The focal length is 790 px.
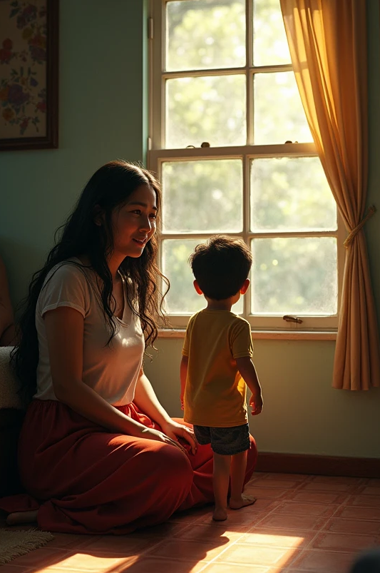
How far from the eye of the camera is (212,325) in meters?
2.72

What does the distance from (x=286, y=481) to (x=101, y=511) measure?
1.11 m

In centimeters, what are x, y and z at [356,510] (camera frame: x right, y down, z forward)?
(58, 79, 281)

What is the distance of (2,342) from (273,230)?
1.33 metres

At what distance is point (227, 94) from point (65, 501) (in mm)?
2044

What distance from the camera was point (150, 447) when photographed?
2457 mm

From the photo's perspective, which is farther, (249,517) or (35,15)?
(35,15)

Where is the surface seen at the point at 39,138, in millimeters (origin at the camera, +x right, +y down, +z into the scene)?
(-735, -725, 3842)

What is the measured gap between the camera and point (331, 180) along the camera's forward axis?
11.2 feet

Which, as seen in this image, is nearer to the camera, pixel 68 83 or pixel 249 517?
pixel 249 517

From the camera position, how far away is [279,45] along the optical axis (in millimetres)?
3617

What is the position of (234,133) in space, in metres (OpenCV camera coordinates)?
(0.21, -0.71, 3.68)

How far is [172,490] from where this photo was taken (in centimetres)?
246

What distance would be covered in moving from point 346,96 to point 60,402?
1.81 meters

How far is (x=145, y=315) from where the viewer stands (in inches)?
117

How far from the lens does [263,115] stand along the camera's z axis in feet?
12.0

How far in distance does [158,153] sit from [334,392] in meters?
1.36

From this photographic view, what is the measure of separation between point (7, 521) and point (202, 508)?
2.30 feet

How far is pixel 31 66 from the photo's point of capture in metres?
3.87

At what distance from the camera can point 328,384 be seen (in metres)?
3.48

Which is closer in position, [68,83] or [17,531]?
[17,531]
